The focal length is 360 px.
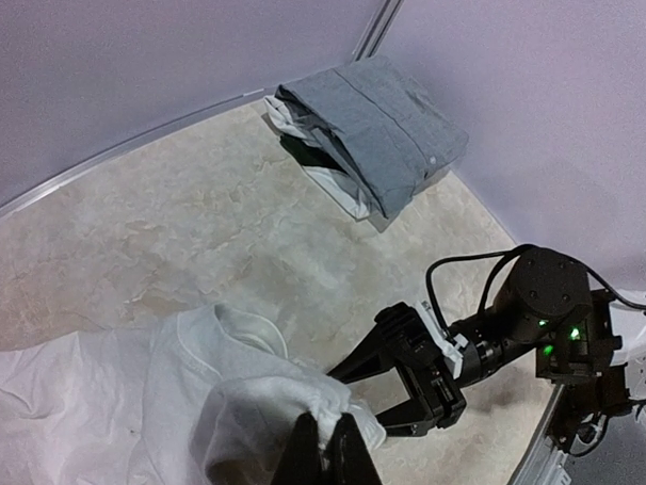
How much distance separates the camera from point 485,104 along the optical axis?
595 mm

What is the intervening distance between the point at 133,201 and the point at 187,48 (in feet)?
0.691

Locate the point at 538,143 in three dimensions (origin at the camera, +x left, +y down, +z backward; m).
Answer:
(-0.385, -0.177, -0.553)

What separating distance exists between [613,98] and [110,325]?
762 millimetres

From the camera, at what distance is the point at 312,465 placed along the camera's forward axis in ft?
0.224

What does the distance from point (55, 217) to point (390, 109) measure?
1.643ft

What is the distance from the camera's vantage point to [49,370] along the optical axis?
0.250 metres

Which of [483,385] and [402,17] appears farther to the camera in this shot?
[402,17]

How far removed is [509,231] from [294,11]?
558mm

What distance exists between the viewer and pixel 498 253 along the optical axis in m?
0.569

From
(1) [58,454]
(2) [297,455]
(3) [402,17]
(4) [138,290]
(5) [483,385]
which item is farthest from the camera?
(3) [402,17]

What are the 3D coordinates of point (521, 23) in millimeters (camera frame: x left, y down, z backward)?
(-330, -363, -465)

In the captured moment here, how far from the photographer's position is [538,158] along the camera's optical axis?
0.566 meters

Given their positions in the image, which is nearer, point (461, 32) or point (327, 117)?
point (327, 117)

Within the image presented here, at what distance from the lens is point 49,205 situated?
14.41 inches

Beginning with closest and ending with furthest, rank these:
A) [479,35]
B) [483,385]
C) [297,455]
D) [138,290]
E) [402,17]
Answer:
[297,455] → [138,290] → [483,385] → [479,35] → [402,17]

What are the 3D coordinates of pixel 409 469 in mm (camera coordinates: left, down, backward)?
(-104, 272, -368)

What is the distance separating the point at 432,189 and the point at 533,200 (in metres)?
0.214

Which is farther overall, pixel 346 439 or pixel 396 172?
pixel 396 172

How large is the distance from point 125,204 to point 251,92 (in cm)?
29.2

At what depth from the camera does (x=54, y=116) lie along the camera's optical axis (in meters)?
0.329

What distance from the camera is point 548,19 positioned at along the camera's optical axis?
428 mm

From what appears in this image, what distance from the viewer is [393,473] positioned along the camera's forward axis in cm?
36.0
